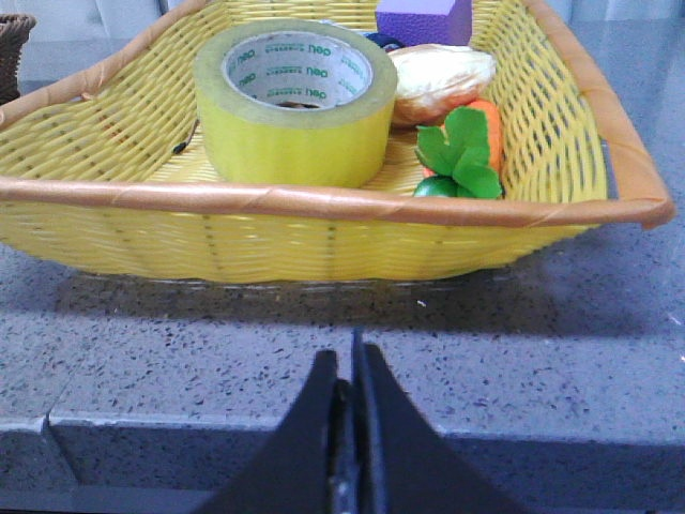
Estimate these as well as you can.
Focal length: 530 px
How far is the bread-like toy near column 441, row 76 from the tool's pointing line, up or down, in the wrist camera image?
A: up: 5.4 cm
B: down: 5.4 cm
A
If I wanted my jaws lined up with the bread-like toy near column 441, row 76, how far would I slide sideways?
A: left: 5.7 cm
B: right: 5.7 cm
B
How far off is the yellow basket near column 321, row 230 from the hand's fingertips?
A: 9.2 cm
B: 15.2 cm
A
My fingers need to get to the purple block near column 422, row 19. Left or right, up or down, forward or back, by how much each?
A: left: 5.7 cm, down: 8.9 cm and forward: 33.7 cm
B: left: 5.7 cm, up: 8.9 cm and forward: 33.7 cm
C: right: 5.7 cm, up: 8.9 cm and forward: 33.7 cm
D: right: 5.7 cm, down: 8.9 cm and forward: 33.7 cm
C
Give the depth of the bread-like toy near column 441, row 76 relative to the camera.
A: 32.0 cm
B: 70.0 cm
A
